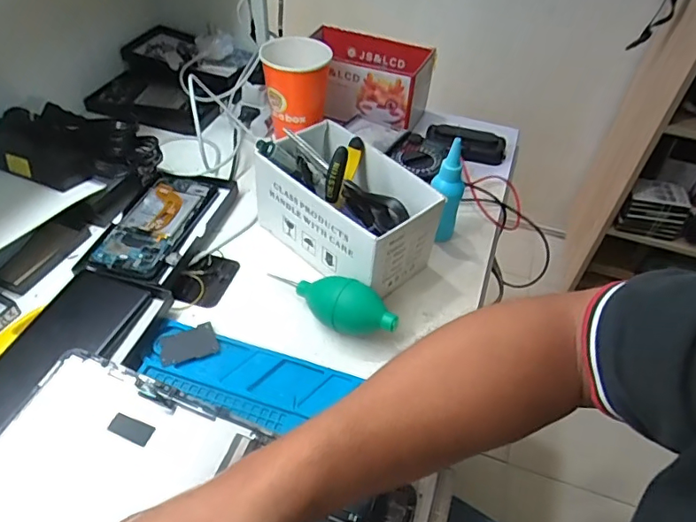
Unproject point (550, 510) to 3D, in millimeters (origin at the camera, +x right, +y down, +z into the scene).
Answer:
(441, 546, 1123)

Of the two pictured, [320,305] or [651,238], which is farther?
[651,238]

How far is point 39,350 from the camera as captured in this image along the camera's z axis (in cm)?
43.4

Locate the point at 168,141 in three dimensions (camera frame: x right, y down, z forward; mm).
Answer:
(-249, -167, 716)

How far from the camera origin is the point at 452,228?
22.96 inches

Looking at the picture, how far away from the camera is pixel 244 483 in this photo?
0.882ft

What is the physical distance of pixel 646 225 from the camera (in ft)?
3.71

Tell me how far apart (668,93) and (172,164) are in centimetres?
88.4

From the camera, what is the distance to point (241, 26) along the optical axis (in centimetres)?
76.4

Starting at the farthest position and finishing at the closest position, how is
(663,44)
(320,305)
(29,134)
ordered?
1. (663,44)
2. (29,134)
3. (320,305)

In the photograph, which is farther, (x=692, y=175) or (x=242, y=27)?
(x=692, y=175)

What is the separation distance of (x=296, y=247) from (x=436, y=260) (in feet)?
0.50

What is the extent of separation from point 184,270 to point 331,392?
0.21 m

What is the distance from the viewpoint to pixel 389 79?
669 millimetres

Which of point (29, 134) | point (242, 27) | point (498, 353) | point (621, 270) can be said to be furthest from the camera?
point (621, 270)

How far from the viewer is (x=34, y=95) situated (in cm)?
65.4

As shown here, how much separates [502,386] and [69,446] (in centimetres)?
30.6

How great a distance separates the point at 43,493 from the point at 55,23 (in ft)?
1.95

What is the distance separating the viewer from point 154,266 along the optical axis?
20.40 inches

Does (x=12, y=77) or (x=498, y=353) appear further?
(x=12, y=77)

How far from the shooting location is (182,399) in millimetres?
409

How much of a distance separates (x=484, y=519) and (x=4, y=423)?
1.478 ft

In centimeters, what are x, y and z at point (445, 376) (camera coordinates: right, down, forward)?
(6.0, 7.1, 31.6)
